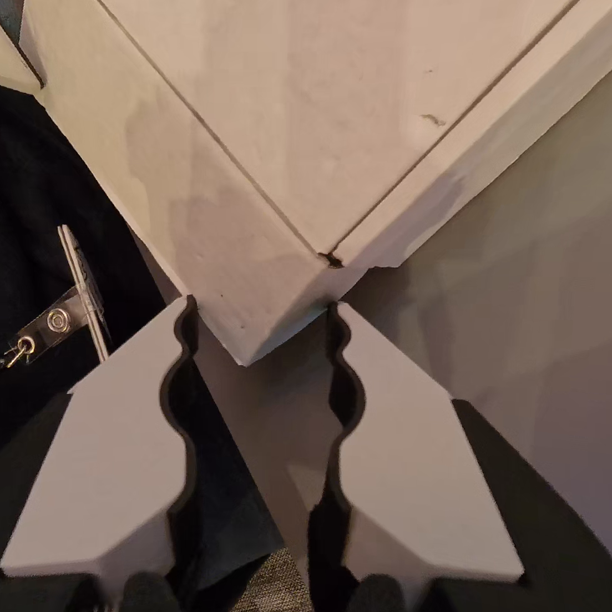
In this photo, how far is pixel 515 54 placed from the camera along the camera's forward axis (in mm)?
96

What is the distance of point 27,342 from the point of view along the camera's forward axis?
0.162 meters

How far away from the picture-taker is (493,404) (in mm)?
156

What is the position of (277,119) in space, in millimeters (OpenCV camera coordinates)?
(-8, -47, 119)

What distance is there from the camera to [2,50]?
15.4 centimetres

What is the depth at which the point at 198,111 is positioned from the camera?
0.131 m

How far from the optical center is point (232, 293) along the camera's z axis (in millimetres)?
140

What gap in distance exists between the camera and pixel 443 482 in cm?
7.5

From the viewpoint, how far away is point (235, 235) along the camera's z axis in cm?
13.3

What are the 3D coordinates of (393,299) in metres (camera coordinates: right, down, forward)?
(0.031, -0.001, 0.169)

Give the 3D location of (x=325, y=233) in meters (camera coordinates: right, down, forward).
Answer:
(0.004, -0.018, 0.117)

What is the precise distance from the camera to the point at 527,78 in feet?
0.315
